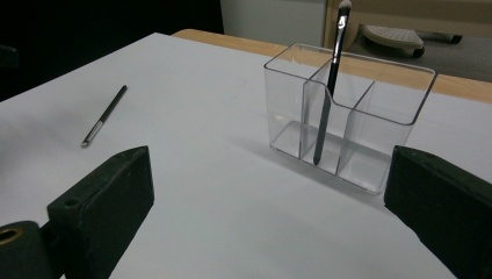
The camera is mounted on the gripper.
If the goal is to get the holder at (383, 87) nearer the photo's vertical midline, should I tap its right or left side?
right

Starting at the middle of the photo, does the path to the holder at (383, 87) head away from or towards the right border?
towards

